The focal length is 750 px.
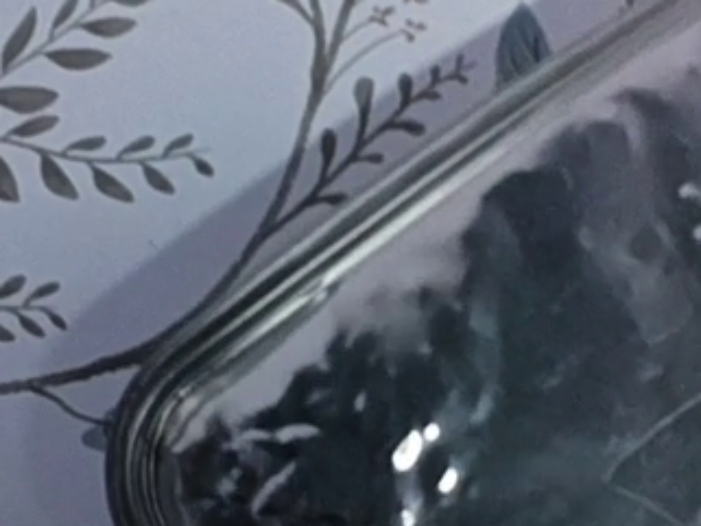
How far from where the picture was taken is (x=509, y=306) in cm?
11.2

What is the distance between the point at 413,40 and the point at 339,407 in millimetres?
60

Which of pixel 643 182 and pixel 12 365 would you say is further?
pixel 643 182

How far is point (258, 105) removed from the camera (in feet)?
0.370

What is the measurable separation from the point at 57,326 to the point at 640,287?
9.1cm

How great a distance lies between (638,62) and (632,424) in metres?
0.065

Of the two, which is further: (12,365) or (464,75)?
(464,75)

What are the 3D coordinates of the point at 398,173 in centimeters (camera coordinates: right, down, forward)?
(0.7, -1.4, 11.4)

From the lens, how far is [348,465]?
10.3 centimetres

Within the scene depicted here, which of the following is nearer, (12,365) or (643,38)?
(12,365)

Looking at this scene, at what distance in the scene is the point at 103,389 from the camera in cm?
10.1

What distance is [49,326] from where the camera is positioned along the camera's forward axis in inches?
3.99

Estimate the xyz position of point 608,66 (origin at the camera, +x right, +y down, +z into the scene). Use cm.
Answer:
(4.6, -3.5, 12.4)

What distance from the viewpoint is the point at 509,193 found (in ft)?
0.380

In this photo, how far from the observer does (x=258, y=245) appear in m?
0.108

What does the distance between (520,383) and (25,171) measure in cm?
8.2

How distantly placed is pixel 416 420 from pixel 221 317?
0.032 m

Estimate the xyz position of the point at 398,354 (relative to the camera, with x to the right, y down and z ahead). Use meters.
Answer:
(0.007, 0.013, 0.108)

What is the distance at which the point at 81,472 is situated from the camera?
98mm

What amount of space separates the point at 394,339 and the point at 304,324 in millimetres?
13

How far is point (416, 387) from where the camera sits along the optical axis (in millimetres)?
107
